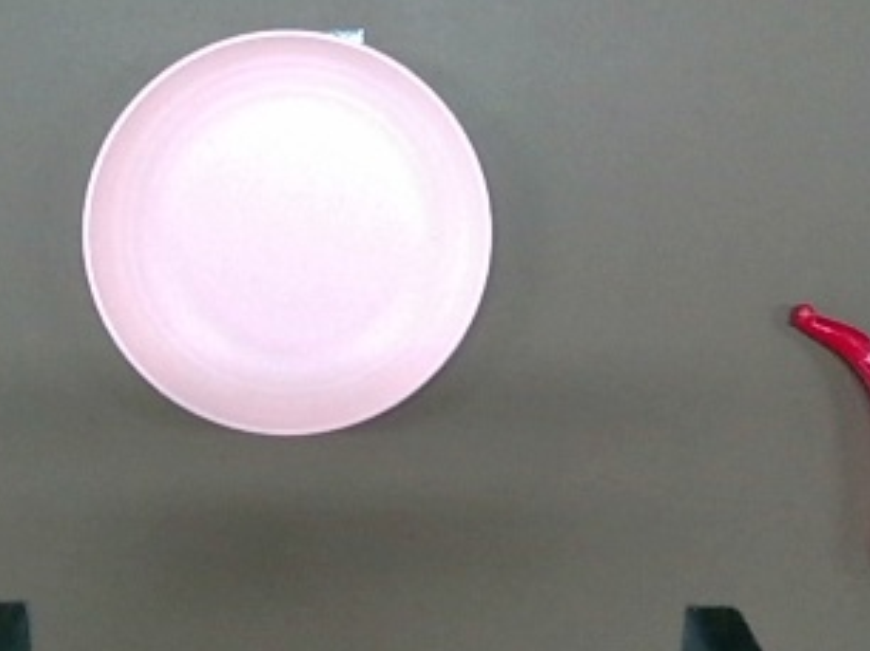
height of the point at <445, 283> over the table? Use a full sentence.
Measured up from the table, the point at <445, 283> is at 1.7 centimetres.
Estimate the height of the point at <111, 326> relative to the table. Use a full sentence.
Relative to the table, the height of the point at <111, 326> is 2.7 centimetres.
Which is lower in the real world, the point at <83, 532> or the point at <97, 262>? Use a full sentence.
Of the point at <83, 532> and the point at <97, 262>, the point at <83, 532> is lower.
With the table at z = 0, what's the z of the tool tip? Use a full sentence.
The fingertips are 40.6 centimetres off the table.
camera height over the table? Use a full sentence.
The camera is 56.9 centimetres above the table.
